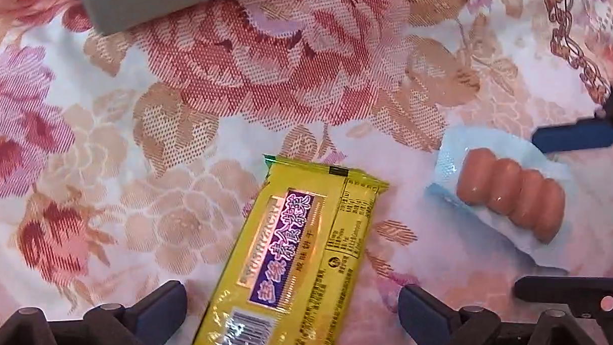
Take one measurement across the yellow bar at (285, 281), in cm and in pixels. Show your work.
Physical size ≈ 5.1 cm
Edges: (228, 257), (347, 307)
Size in the image = √((347 - 228)² + (307 - 257)²) = 129 px
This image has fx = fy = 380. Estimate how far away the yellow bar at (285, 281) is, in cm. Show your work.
Depth = focal length · physical size / size in the image = 380 · 5.1 / 129 = 15.0 cm
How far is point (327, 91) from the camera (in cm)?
19.4
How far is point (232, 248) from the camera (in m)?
0.161
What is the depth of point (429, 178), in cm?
17.9
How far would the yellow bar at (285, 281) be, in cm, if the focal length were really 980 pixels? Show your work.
Depth = focal length · physical size / size in the image = 980 · 5.1 / 129 = 38.7 cm
